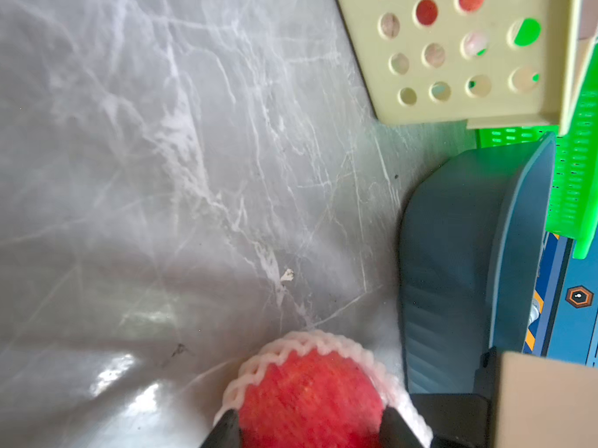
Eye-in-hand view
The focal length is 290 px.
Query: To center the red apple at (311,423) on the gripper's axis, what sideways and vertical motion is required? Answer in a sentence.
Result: Move 0.000 meters to the left and 0.004 meters up to align with the red apple at (311,423).
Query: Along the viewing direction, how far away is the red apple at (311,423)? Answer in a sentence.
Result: It's about 0.091 meters away.
